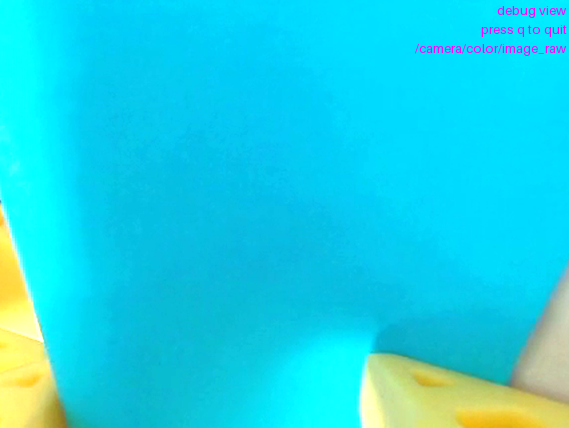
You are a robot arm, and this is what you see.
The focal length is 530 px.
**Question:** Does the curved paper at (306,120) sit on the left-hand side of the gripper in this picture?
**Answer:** nope

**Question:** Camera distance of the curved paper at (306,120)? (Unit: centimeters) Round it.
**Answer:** I'd say 8 cm.

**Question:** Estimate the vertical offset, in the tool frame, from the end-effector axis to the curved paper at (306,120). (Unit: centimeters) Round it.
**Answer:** Looks like 5 cm up.

